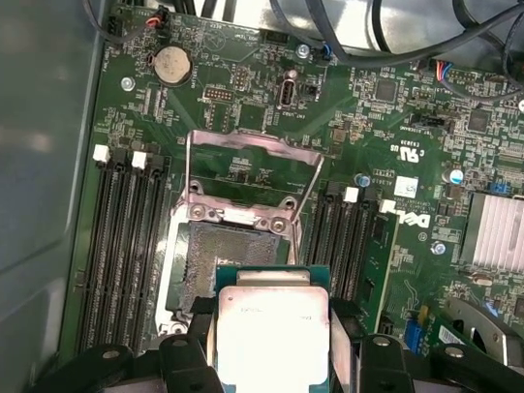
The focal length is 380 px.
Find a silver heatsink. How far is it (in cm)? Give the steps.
Position in the image: (508, 230)
Edges: (501, 269), (515, 200)
Size in the image = sqrt((515 - 501)^2 + (269 - 200)^2) = 70 px
True size: about 4.2 cm
Distance = focal length * true size / size in the image = 380 * 4.2 / 70 = 22.8 cm
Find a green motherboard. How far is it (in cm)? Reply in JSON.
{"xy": [384, 127], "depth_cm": 22.5}
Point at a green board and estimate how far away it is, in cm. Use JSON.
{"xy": [350, 114], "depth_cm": 22.4}
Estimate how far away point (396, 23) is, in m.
0.236
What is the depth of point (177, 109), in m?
0.220
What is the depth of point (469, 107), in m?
0.226
